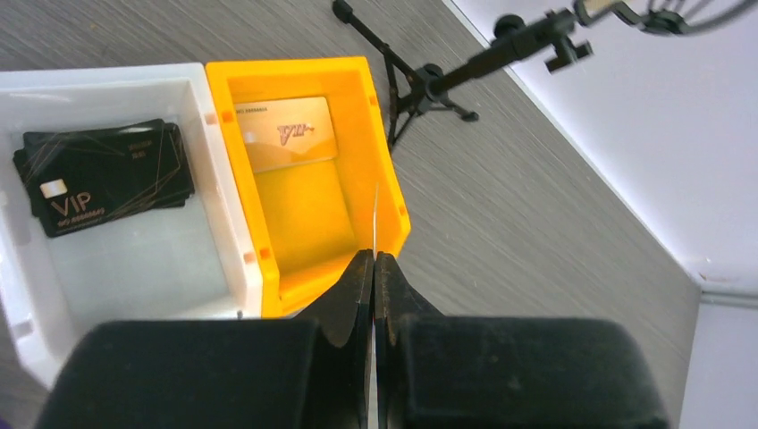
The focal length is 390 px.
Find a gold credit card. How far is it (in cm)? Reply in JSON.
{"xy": [285, 125], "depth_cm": 32.3}
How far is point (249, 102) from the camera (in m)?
0.31
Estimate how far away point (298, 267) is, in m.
0.34
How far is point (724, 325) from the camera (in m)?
0.75
